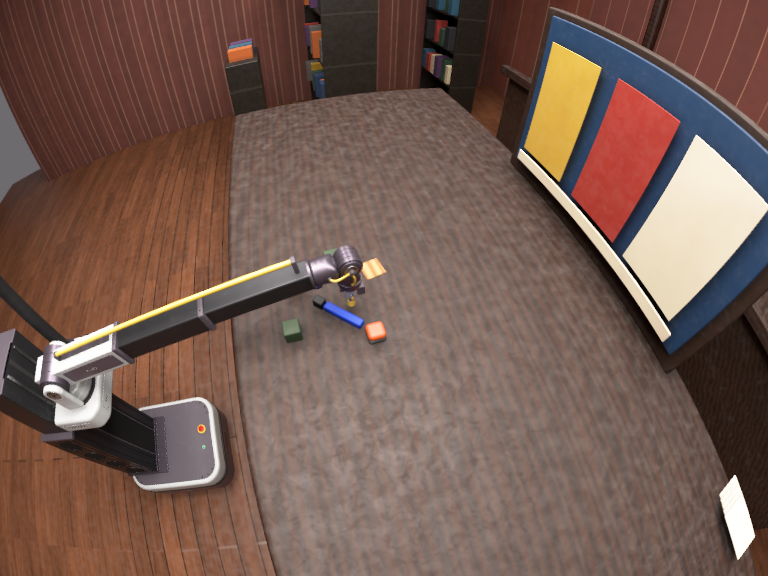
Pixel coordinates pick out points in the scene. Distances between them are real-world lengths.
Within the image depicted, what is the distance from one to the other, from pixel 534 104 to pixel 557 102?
0.180 metres

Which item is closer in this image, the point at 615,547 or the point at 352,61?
the point at 615,547

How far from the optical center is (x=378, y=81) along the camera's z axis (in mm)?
4418

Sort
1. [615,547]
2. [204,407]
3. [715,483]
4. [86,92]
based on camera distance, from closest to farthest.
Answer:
[615,547], [715,483], [204,407], [86,92]

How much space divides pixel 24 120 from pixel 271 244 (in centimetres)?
531.1

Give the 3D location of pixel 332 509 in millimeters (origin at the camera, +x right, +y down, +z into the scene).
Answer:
(-123, 529, 715)

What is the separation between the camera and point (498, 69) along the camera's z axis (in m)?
4.540

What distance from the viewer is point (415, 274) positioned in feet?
3.754

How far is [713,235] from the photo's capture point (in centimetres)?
63.4

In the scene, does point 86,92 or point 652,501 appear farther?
point 86,92

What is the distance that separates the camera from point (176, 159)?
3.464 metres

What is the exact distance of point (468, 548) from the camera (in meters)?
0.657

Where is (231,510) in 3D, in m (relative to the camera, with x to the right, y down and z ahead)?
(-0.825, 1.204, 1.502)

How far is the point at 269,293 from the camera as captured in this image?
839 mm

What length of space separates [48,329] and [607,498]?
1838 millimetres

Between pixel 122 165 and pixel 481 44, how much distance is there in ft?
15.429

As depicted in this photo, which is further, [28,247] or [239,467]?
[28,247]

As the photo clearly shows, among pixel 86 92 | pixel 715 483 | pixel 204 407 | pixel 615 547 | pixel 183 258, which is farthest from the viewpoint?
pixel 86 92

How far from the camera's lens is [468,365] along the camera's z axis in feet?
3.131

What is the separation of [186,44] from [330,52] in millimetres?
2312

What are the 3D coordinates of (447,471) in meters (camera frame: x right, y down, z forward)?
(0.158, 0.456, 0.778)

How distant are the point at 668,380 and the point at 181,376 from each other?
253.6 cm

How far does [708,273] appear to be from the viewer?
2.208 feet
